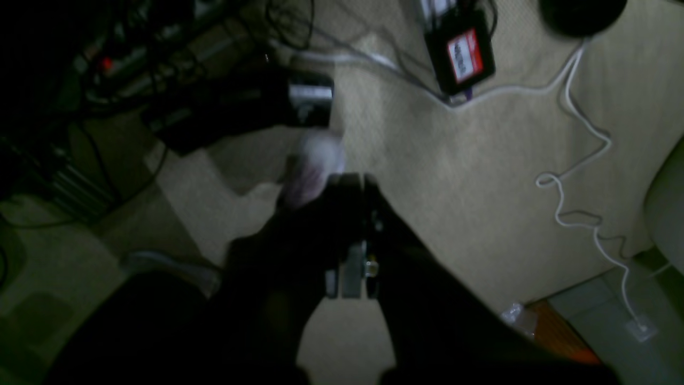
Seen from the camera, pixel <444, 109> lies at a depth of 12.5 inches.
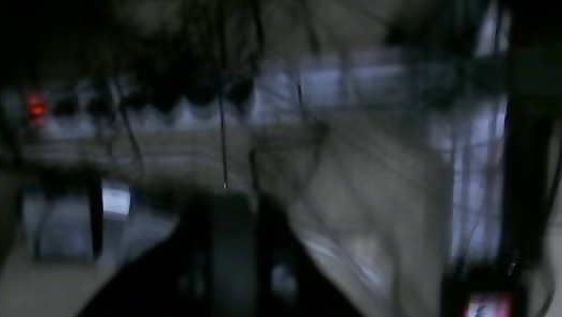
Seen from the camera, pixel <328, 17> lies at a depth of 17.1 inches.
